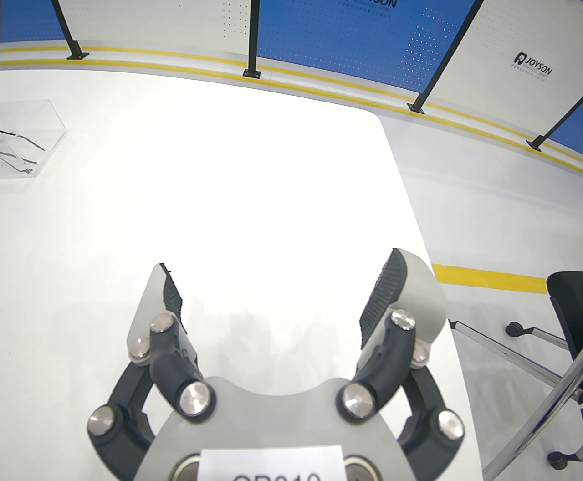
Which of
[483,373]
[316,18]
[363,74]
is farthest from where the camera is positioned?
[363,74]

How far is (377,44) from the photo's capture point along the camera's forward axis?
1.488 meters

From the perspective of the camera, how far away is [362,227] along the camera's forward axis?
0.846ft

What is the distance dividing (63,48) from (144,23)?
68.5 centimetres

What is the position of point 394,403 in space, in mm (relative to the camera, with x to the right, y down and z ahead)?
(86, 125, 165)

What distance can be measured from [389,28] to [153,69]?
1.638 meters

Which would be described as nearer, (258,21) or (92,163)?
(92,163)

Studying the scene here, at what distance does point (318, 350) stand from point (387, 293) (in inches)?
4.56

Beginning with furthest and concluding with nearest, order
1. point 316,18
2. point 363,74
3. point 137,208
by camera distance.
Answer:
point 363,74 > point 316,18 > point 137,208

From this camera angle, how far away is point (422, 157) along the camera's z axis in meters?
1.550

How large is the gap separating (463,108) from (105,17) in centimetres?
288.4

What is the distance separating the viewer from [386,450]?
0.167 feet

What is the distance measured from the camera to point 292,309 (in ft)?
0.644

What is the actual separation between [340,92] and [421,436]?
2.102 metres

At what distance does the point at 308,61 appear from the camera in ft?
5.278

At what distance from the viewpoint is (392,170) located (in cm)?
32.6

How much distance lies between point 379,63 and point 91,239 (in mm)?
2150

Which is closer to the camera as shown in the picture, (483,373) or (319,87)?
(483,373)

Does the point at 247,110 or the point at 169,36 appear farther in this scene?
the point at 169,36

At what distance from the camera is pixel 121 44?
4.689 feet

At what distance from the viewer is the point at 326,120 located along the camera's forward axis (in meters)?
0.379

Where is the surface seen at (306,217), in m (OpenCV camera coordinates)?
(0.026, -0.025, 0.255)

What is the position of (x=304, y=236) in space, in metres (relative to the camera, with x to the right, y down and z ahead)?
(0.022, -0.003, 0.240)
